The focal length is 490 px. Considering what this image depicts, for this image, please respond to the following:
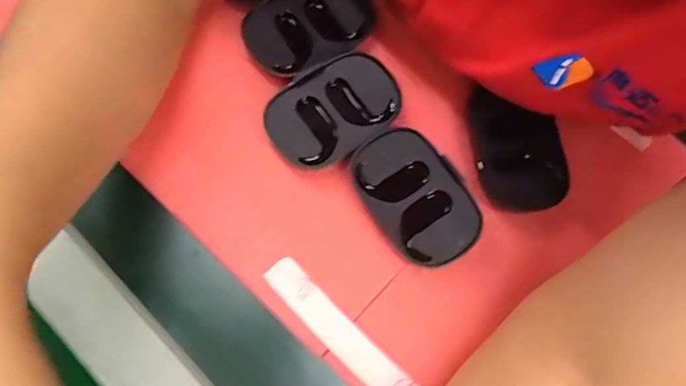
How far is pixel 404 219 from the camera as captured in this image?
0.30m

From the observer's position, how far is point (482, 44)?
25.6cm

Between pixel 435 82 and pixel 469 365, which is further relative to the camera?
pixel 435 82

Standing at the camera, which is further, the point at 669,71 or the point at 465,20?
the point at 465,20

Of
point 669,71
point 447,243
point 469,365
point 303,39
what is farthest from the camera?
point 303,39

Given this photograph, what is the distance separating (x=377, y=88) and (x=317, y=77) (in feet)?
0.13

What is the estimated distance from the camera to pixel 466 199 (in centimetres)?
30.5

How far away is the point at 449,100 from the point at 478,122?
2.5 cm

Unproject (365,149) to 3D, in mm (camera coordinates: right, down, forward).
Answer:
(14, -27, 311)

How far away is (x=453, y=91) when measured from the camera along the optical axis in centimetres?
33.2

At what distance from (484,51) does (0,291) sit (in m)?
0.23

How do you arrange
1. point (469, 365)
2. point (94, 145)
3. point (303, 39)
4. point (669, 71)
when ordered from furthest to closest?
point (303, 39)
point (469, 365)
point (94, 145)
point (669, 71)

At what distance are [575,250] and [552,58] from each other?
0.454 feet

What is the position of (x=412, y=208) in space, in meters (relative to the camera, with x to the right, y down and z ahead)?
(0.043, 0.010, 0.306)

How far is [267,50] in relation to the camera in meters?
0.32

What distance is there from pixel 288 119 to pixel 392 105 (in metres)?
0.07

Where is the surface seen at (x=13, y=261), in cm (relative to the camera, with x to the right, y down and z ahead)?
(-11.7, 2.4, 17.5)

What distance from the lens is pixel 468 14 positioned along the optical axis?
0.827 ft

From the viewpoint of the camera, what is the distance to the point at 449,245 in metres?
0.30

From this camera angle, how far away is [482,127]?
32.7 cm

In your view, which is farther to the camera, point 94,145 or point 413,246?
point 413,246

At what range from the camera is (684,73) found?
18.7 centimetres

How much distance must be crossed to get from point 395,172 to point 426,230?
0.04 meters
